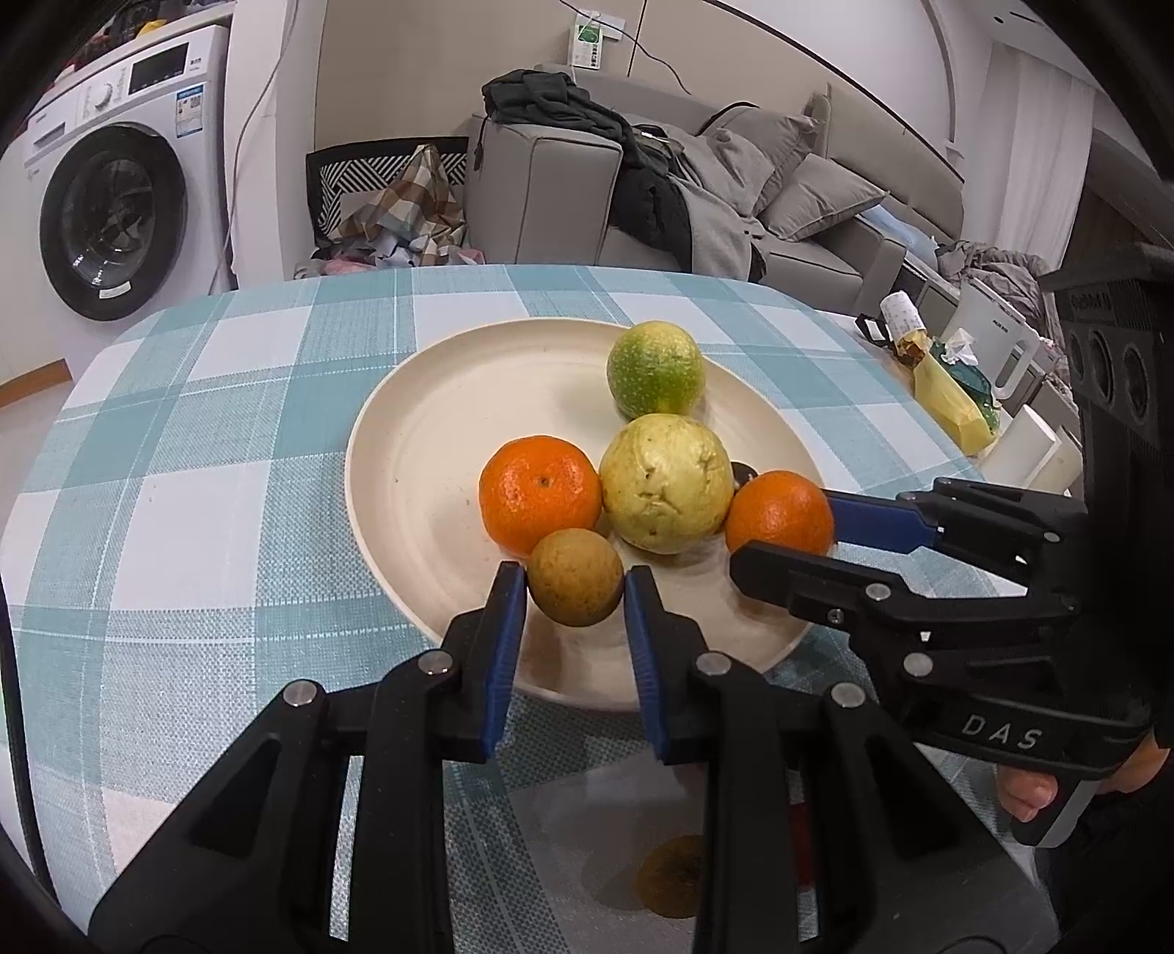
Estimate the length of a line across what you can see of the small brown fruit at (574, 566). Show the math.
Actual span ~ 2.7 cm
Edge pixels: (567, 626), (580, 528)
Apparent span = sqrt((580 - 567)**2 + (626 - 528)**2) = 99 px
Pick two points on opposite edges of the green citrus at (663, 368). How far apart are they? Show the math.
Actual span ~ 4.6 cm
Edge pixels: (606, 373), (705, 366)
Apparent span = sqrt((705 - 606)**2 + (373 - 366)**2) = 99 px
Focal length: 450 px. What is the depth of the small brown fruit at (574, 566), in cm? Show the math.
Depth = focal length * actual span / apparent span = 450 * 2.7 / 99 = 12.3 cm
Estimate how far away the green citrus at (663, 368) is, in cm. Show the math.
Depth = focal length * actual span / apparent span = 450 * 4.6 / 99 = 20.9 cm
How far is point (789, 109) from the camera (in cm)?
131.8
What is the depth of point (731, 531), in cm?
14.9
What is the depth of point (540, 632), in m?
0.138
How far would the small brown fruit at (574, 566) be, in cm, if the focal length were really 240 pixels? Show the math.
Depth = focal length * actual span / apparent span = 240 * 2.7 / 99 = 6.5 cm
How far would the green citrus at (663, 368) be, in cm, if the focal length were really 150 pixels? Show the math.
Depth = focal length * actual span / apparent span = 150 * 4.6 / 99 = 7.0 cm
